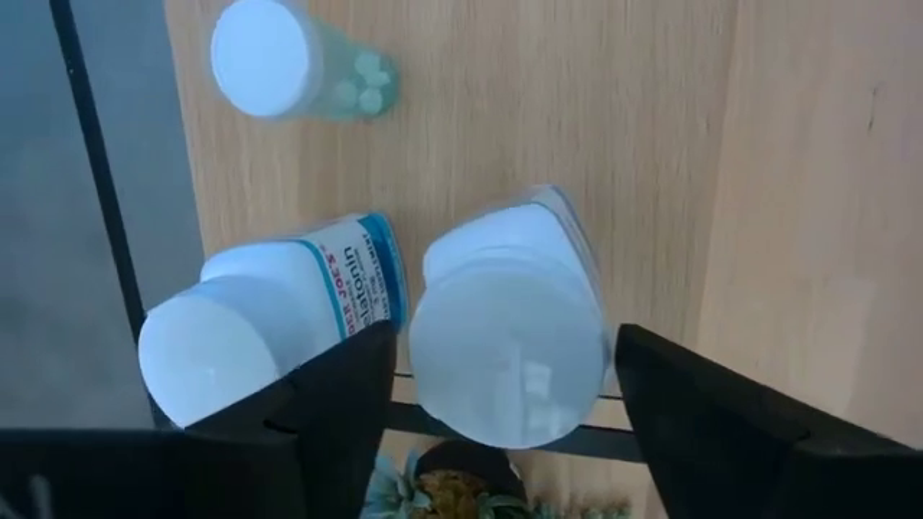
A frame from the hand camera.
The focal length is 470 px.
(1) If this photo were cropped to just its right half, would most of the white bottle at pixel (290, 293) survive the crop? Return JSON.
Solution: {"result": "no"}
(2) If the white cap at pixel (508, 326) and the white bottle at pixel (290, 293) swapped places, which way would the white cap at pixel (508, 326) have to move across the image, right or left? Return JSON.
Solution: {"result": "left"}
